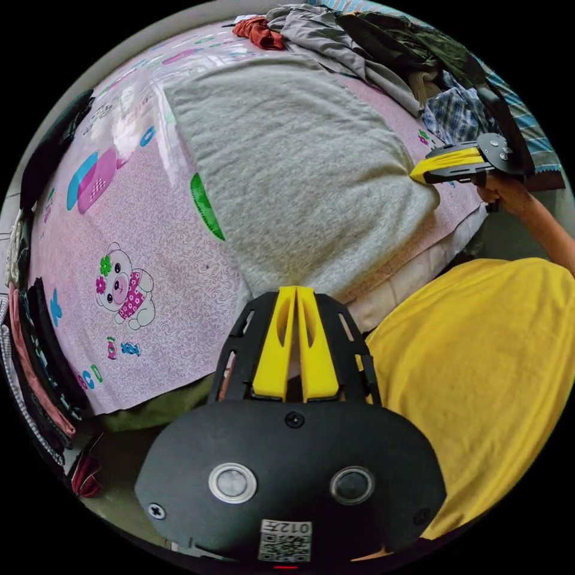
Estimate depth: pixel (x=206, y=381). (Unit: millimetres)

266

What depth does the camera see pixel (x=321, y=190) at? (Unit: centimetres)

21.8

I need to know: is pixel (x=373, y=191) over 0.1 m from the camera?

yes

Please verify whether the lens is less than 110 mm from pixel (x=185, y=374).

no

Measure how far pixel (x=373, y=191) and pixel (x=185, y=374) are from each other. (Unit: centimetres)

45.9

